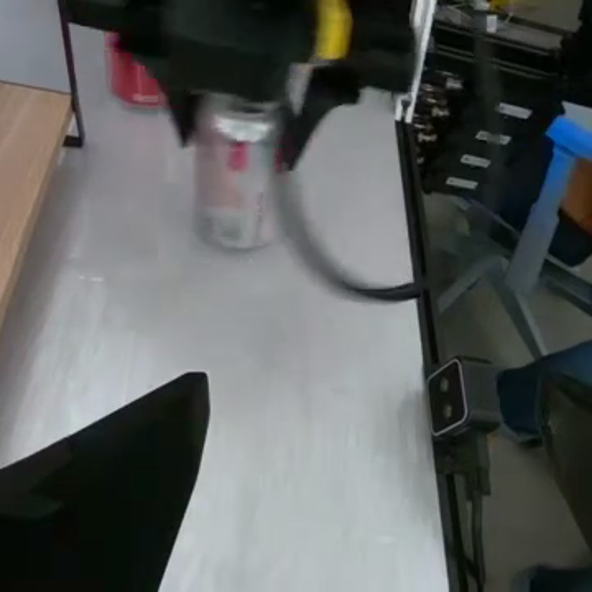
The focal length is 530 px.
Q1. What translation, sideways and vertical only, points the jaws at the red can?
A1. left: 16.5 centimeters, up: 7.3 centimeters

